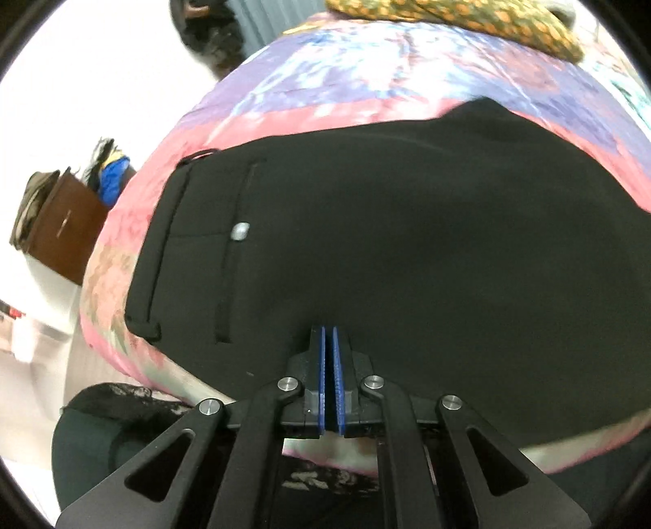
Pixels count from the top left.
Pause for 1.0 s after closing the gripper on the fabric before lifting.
distance from camera to the small pale button located at [239, 232]? Reply in plain English. -> The range from the camera to the small pale button located at [239, 232] is 15.3 centimetres.
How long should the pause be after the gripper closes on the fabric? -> 1.0 s
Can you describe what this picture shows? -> A black gripper is held over a dark garment spread out on a bed with a colourful cover, with a brown box of clothes off to the left.
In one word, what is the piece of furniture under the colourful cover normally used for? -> Sleeping
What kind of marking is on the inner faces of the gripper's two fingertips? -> Blue stripes
Estimate the distance between the camera and the spot at [112, 329]. Reply in plain English. -> Measured from the camera, the spot at [112, 329] is 17.4 centimetres away.
